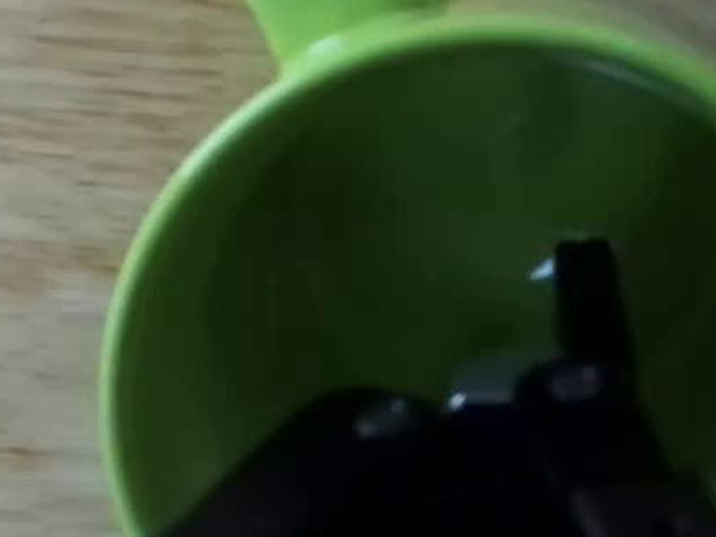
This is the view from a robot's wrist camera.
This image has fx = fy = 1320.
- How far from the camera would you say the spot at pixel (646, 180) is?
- Roughly 20.7 centimeters.
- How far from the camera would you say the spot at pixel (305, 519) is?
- Roughly 10.8 centimeters.
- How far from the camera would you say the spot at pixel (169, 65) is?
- Roughly 22.7 centimeters.
